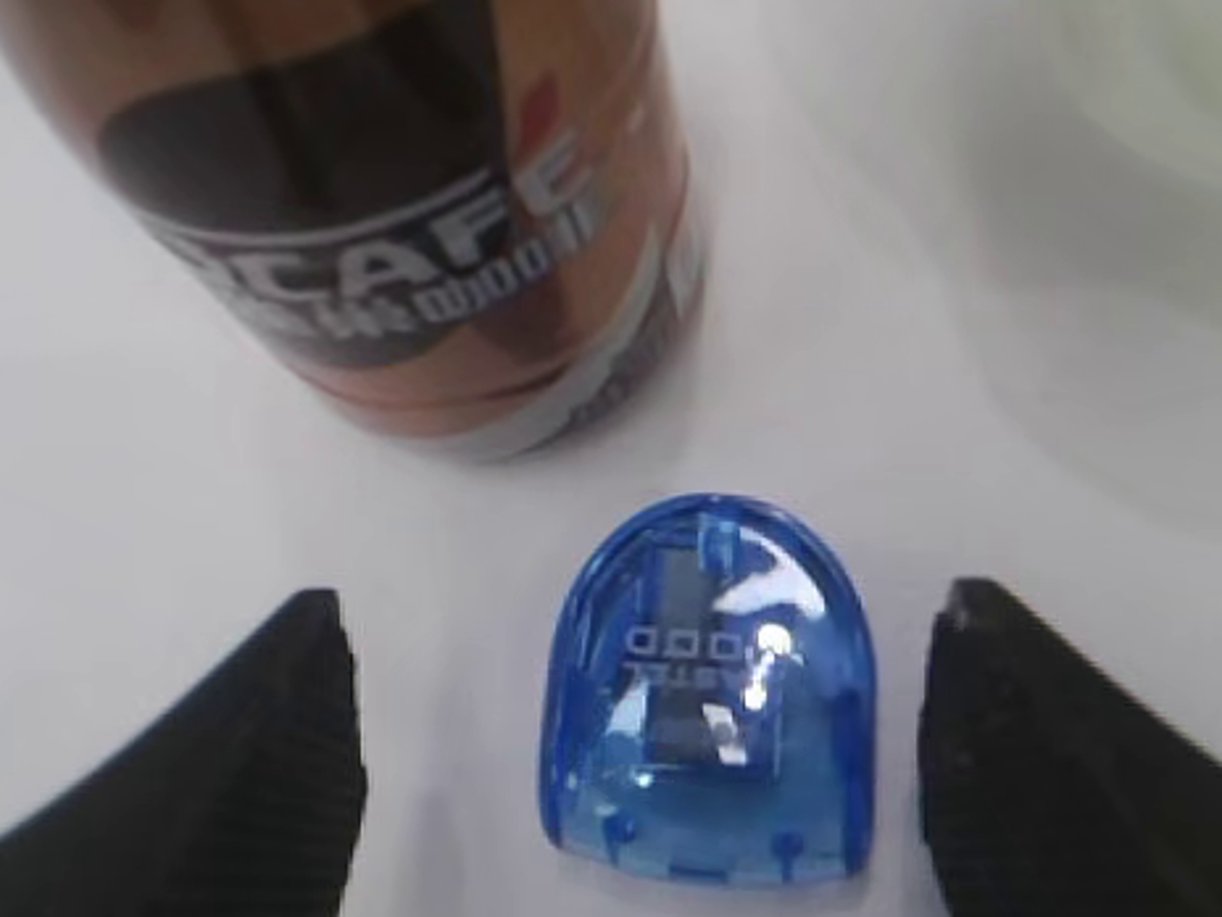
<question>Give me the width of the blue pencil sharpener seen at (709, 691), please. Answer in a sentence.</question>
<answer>For the blue pencil sharpener seen at (709, 691), the width is 3.6 centimetres.</answer>
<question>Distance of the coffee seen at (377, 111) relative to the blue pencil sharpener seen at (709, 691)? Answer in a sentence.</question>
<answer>Measured in 3D, the distance from the blue pencil sharpener seen at (709, 691) to the coffee seen at (377, 111) is 7.5 centimetres.</answer>
